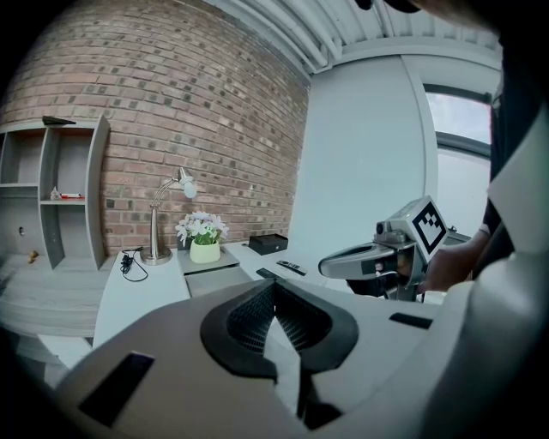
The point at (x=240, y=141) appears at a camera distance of 75.5 centimetres.
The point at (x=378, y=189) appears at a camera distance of 79.6 centimetres.
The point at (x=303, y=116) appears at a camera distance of 112.2 centimetres.
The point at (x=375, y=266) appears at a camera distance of 13.5 centimetres.
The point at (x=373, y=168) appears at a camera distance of 81.2 centimetres.
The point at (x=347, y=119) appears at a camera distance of 90.4 centimetres.
